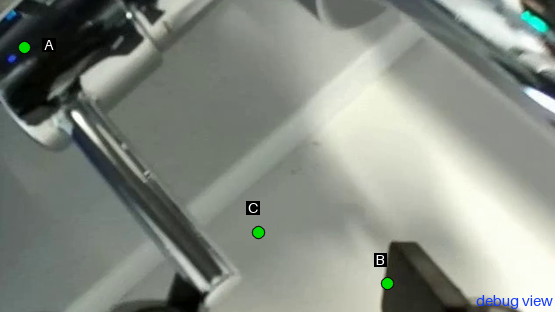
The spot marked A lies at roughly one hundred forty-five millimetres from the camera.
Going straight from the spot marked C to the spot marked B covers sixty-one millimetres.
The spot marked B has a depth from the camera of one hundred seventy-two millimetres.
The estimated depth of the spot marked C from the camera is two hundred twenty-one millimetres.
